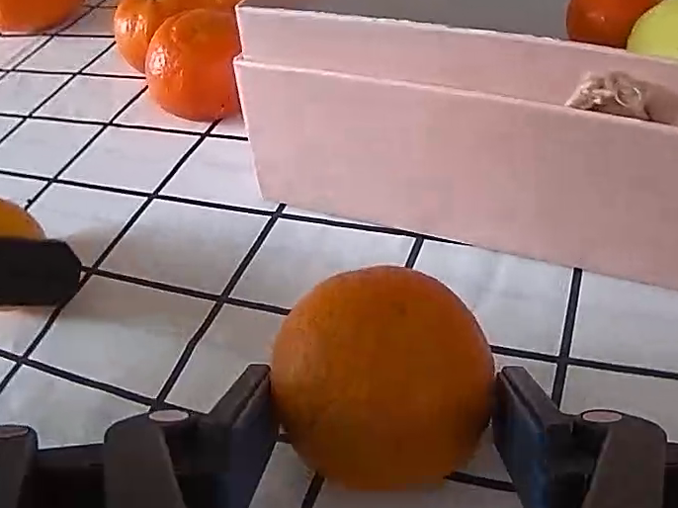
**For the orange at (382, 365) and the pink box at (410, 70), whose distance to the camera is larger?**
pink box

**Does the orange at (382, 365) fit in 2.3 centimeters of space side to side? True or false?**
False.

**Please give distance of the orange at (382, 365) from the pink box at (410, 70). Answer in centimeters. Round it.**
9

